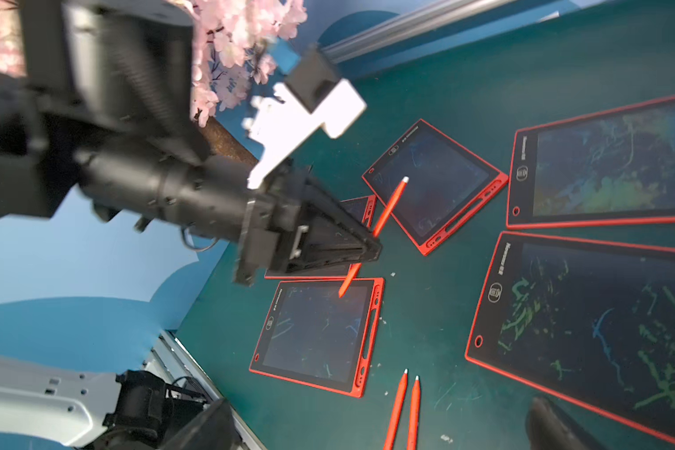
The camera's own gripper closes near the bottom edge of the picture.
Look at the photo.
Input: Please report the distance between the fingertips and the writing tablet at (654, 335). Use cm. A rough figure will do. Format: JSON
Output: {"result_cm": 28}
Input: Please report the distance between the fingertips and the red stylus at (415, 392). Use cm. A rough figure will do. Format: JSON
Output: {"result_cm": 25}
